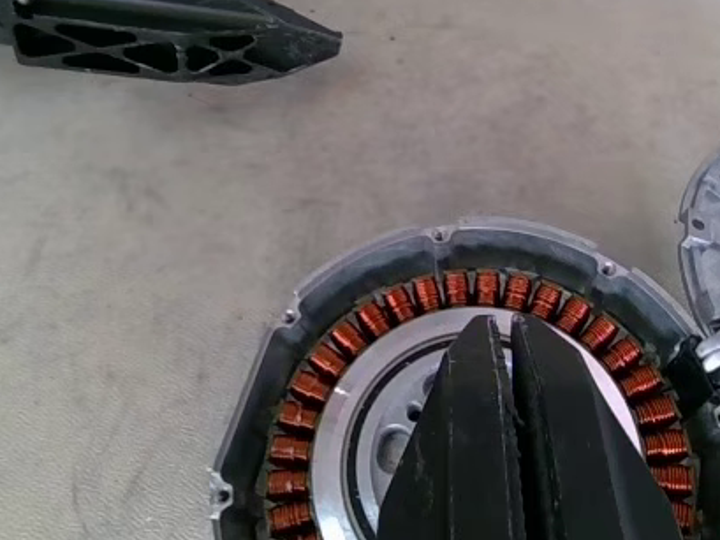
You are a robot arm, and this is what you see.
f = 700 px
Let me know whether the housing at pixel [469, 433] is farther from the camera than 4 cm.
yes
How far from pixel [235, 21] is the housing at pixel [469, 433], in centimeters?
around 12.0 cm
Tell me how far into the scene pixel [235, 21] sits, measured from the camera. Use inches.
around 6.2 in
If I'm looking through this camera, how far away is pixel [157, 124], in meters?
around 0.194 m
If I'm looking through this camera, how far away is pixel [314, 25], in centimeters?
around 16.8 cm
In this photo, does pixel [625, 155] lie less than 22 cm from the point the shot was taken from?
yes
